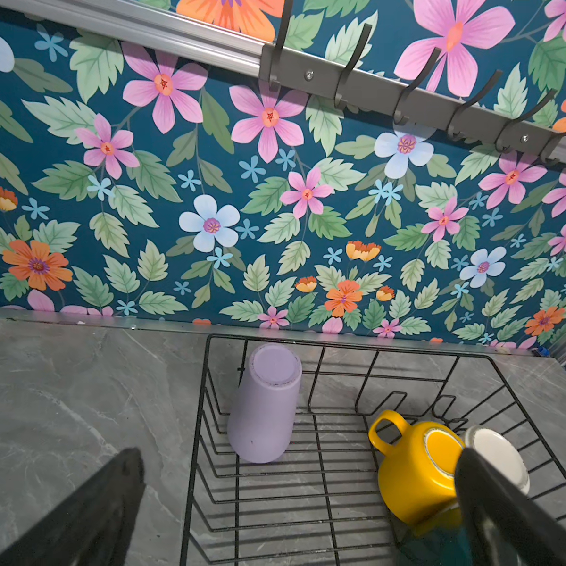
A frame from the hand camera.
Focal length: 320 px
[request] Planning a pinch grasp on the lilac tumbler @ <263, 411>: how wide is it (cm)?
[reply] 6.9cm
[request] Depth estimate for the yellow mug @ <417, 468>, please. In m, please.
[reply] 0.342m
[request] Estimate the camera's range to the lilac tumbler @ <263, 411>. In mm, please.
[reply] 346mm
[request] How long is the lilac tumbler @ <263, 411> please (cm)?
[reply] 14.6cm
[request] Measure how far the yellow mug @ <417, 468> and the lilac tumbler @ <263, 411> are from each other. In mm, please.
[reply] 177mm
